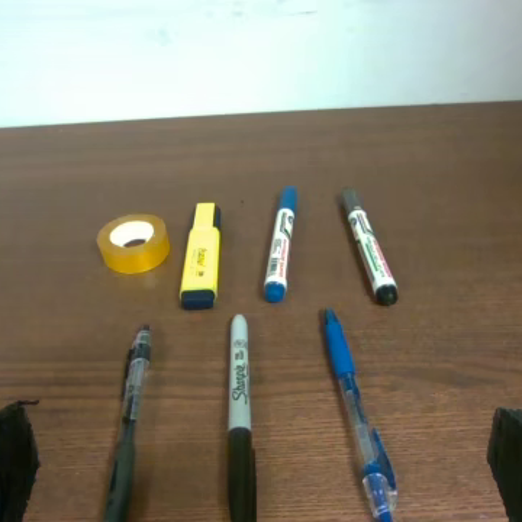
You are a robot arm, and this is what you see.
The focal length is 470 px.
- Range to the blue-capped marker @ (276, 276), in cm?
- Roughly 33.6cm from the viewpoint.
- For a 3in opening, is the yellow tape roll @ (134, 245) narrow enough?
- yes
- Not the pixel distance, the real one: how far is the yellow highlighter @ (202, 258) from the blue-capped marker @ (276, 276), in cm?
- Somewhere around 6.0cm.
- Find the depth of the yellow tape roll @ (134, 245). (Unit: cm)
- About 38.2cm.
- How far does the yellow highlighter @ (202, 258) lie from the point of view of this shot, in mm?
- Its depth is about 355mm.
